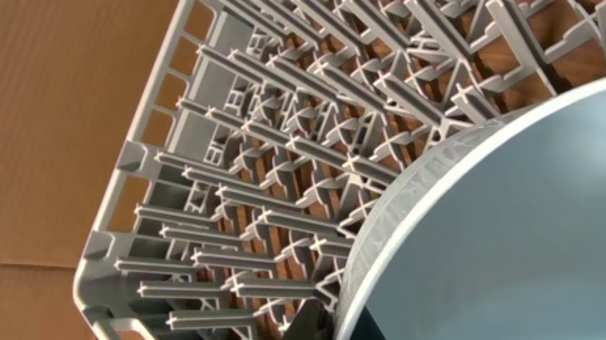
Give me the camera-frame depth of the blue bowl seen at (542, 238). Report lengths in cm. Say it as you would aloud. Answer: Twelve centimetres.
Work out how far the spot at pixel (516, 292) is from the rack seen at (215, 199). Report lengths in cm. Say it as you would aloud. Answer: Thirty-five centimetres.
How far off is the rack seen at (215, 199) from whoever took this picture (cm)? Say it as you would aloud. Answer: Forty-four centimetres.
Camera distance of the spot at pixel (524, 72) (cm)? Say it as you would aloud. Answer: Twenty-seven centimetres.
